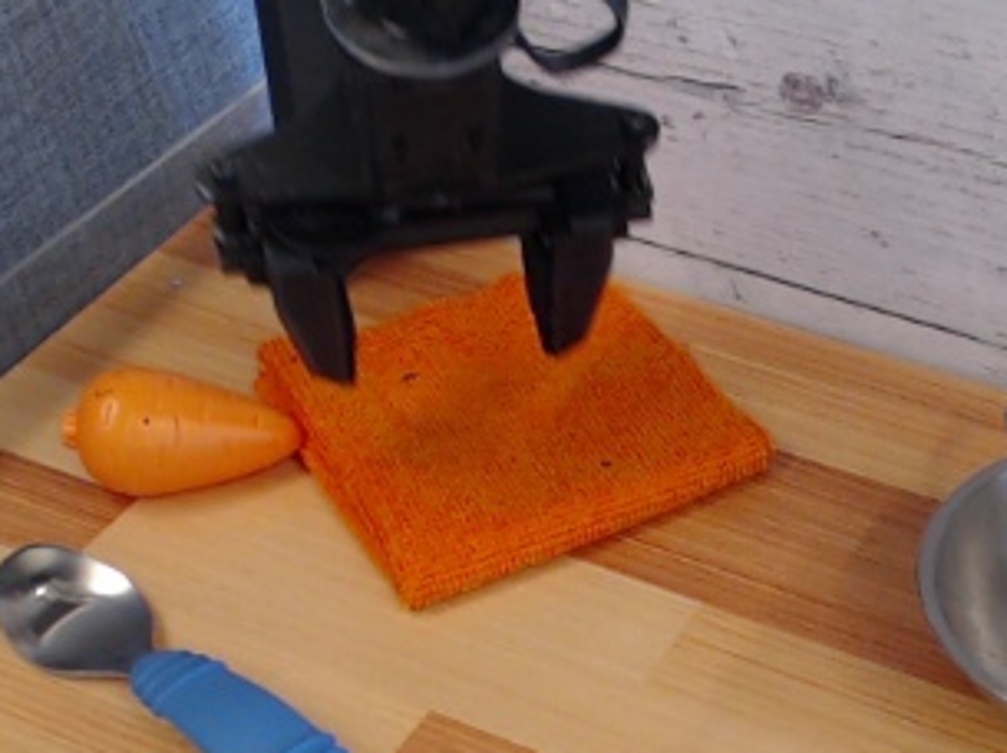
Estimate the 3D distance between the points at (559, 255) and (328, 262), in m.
0.05
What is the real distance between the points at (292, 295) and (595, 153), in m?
0.08
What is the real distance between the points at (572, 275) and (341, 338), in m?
0.06
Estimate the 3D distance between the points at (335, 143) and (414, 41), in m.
0.05
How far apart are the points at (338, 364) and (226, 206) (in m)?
0.05
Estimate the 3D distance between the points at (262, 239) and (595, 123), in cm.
8.0
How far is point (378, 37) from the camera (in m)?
0.40
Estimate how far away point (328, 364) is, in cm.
48.1
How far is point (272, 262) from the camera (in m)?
0.45
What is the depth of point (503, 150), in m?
0.44
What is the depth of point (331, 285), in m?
0.46
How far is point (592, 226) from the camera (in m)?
0.46
